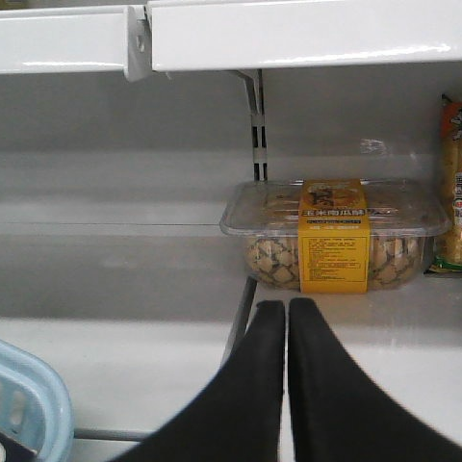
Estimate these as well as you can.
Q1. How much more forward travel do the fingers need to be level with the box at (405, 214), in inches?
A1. 14.6 inches

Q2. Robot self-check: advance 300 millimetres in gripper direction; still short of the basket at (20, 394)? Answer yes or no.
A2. No

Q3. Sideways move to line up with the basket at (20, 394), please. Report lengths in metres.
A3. Left 0.170 metres

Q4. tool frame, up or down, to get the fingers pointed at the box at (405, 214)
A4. Down

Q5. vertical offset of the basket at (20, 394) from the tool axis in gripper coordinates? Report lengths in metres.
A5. Down 0.147 metres

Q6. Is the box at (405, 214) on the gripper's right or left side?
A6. Right

